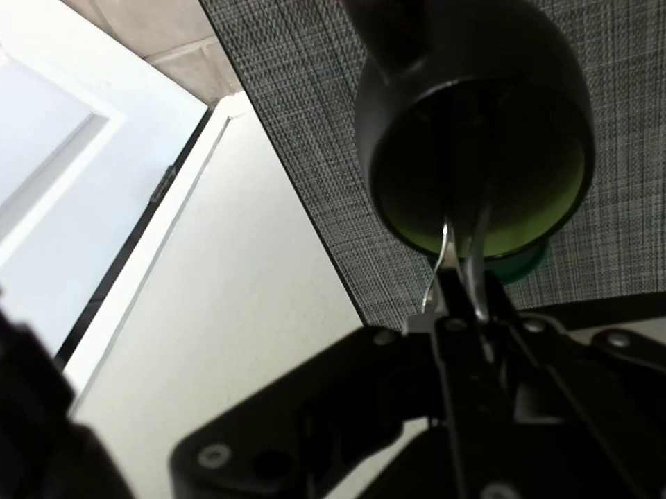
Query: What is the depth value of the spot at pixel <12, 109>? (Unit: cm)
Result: about 82.9cm
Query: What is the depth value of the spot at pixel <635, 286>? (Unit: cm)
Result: about 37.1cm
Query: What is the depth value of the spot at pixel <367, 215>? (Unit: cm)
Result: about 35.2cm
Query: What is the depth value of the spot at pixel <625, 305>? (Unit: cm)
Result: about 38.9cm
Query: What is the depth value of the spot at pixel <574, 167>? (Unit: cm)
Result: about 18.4cm
